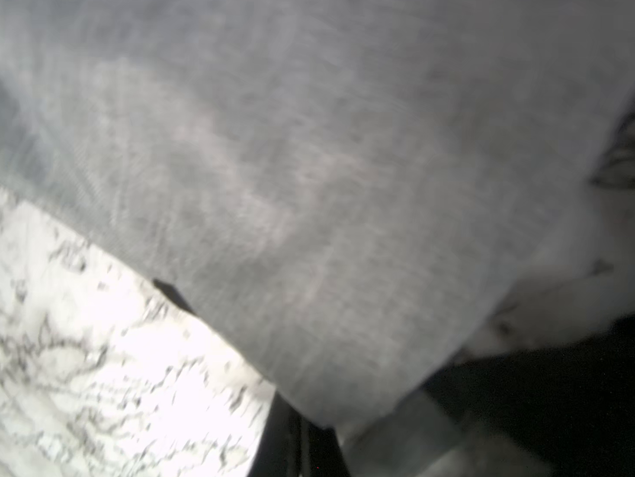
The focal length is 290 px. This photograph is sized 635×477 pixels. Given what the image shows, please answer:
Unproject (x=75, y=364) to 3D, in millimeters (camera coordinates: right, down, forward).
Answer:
(-95, 46, 110)

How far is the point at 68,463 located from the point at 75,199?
0.100 metres

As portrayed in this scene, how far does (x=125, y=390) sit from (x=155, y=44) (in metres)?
0.112

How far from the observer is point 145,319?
4.14 inches

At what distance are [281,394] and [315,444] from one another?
0.060ft

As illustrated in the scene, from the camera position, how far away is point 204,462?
0.350ft

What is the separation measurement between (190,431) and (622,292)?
144mm

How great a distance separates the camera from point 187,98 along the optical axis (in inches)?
3.10

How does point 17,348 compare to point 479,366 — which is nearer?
point 479,366

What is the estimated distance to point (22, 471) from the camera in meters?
0.117

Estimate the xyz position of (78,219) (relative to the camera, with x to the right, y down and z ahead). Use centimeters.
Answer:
(-8.4, -0.6, 9.7)

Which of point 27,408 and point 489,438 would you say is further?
point 27,408

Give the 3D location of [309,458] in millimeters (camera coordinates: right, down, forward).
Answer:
(-2, 44, 64)

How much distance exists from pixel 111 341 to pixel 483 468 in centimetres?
13.3

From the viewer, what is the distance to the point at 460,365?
0.297 ft

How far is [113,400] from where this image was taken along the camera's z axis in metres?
0.109

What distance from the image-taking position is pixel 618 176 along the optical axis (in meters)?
0.085

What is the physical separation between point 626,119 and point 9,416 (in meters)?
0.236

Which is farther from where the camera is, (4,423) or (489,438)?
(4,423)

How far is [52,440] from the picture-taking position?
0.374 ft

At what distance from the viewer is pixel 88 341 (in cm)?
10.9
